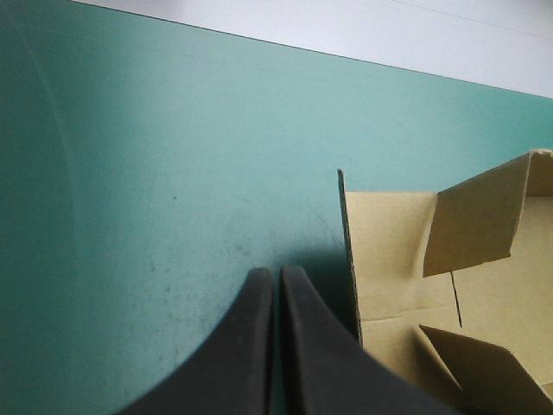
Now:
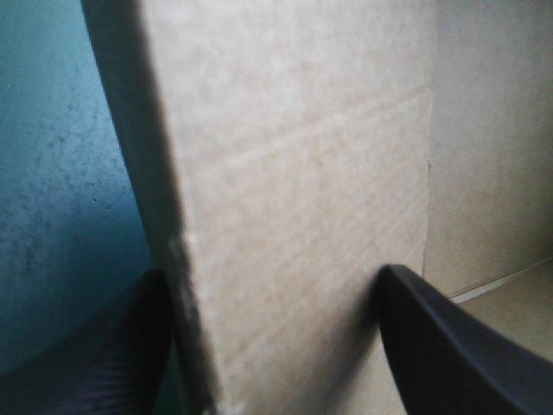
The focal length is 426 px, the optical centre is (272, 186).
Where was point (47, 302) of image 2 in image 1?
out of view
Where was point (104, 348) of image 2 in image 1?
on the gripper
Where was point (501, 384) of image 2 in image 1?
on the gripper
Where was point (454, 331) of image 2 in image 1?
on the gripper
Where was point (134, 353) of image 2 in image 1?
on the gripper
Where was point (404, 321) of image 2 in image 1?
on the gripper
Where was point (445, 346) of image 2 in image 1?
on the gripper
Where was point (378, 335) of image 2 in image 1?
on the gripper
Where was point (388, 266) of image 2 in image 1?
on the gripper
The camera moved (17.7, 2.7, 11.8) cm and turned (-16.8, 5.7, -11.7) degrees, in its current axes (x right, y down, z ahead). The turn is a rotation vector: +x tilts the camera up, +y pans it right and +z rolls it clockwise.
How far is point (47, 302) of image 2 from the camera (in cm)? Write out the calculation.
Match in image 1: out of view, so can't triangulate
Estimated depth ≈ 27.0 cm
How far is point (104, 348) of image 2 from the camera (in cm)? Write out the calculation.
Match in image 1: it moves with the camera, so can't triangulate
Estimated depth ≈ 7.8 cm
